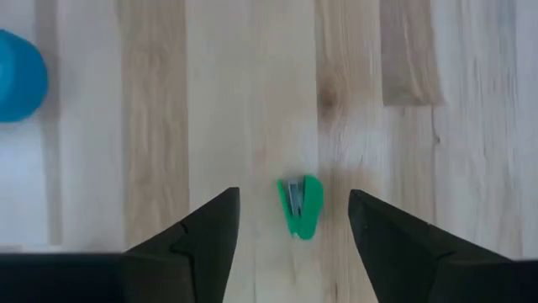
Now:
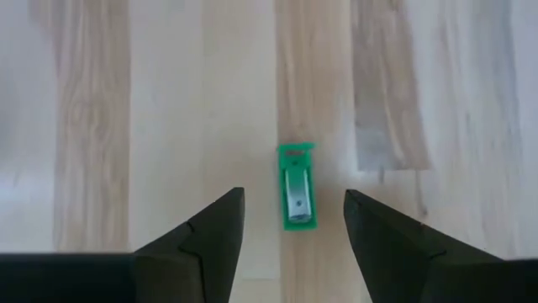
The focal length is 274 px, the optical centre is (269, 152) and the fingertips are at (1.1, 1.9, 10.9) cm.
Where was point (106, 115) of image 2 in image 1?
[165, 60]
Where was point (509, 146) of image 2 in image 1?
[508, 87]
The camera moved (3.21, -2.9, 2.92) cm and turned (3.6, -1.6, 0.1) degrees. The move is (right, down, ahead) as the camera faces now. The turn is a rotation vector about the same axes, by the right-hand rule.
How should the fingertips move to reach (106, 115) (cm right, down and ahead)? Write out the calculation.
Same point in image 1: (165, 60)
Lens distortion: small
Corrected for the turn = (165, 60) rotated by (-3.6, 1.6, -0.1) degrees = (175, 80)
Disparity in x = 175 - 106 = 69 px
Pixels from centre = 175 - 269 = -94 px
Depth = (focal length · move right - pixels from centre · move ahead) / disparity = (274 · 3.21 - (-94) · 2.92) / 69 = (879.54 - (-274.48)) / 69 = 1154.02 / 69 = 16.7 cm
Right of the camera = (x - centre x) · depth / focal length = (106 - 269) · 16.7 / 274 = -9.9 cm
Down from the camera = (y - centre y) · depth / focal length = (115 - 152) · 16.7 / 274 = -2.3 cm
Offset = (right, down, depth) - fingertips = (-9.9, -2.3, 16.7) - (1.1, 1.9, 10.9) = (-11.0, -4.2, 5.8) cm
Between the fingers? no
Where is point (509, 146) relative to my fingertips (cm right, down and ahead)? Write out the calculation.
Same point in image 1: (508, 87)
Lens distortion: small
Corrected for the turn = (508, 87) rotated by (-3.6, 1.6, -0.1) degrees = (518, 103)
Disparity in y = 103 - 146 = -43 px
Pixels from centre = 103 - 152 = -49 px
Depth = (focal length · move down - pixels from centre · move ahead) / disparity = (274 · (-2.9) - (-49) · 2.92) / (-43) = (-794.6 - (-143.08)) / (-43) = -651.52 / (-43) = 15.2 cm
Right of the camera ≈ 13.5 cm
Down from the camera ≈ -0.3 cm
Offset = (right, down, depth) - fingertips = (13.5, -0.3, 15.2) - (1.1, 1.9, 10.9) = (12.4, -2.2, 4.3) cm
Between the fingers? no
